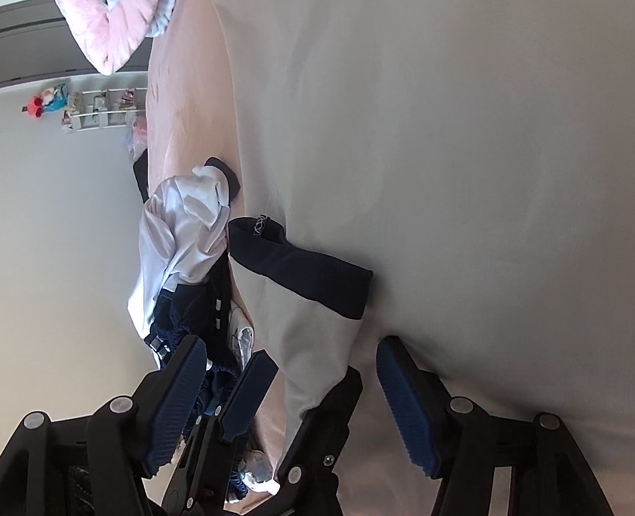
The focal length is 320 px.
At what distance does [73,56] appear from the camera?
1788mm

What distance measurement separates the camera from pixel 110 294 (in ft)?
5.916

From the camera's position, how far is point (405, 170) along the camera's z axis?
91 mm

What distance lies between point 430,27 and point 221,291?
0.975ft

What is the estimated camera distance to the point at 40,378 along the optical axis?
1.389 meters

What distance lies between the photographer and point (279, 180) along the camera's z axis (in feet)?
0.604

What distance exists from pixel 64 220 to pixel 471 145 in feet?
8.176

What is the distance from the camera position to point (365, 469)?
136 mm

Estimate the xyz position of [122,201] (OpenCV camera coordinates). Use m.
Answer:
(-1.409, -0.412, 2.022)

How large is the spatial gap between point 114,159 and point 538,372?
8.857 feet

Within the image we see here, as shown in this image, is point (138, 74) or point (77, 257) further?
point (138, 74)

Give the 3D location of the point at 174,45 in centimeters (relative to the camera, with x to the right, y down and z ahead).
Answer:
(-31.7, -49.0, 56.8)

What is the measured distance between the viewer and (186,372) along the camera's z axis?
97 mm

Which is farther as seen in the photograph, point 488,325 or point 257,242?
point 257,242

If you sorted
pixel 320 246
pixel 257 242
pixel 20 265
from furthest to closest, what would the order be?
pixel 20 265 > pixel 257 242 > pixel 320 246

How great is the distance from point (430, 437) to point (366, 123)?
9.5cm

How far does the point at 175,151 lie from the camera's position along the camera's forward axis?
54.8 cm

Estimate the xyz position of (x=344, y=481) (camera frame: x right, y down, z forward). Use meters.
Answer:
(0.017, 0.123, 0.147)

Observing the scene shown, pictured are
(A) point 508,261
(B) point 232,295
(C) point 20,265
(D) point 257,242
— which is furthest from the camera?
(C) point 20,265

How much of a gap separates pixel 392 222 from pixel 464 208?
0.086 feet

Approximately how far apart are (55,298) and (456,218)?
7.626 feet

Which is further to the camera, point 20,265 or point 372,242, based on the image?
point 20,265

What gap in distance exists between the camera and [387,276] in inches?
4.13
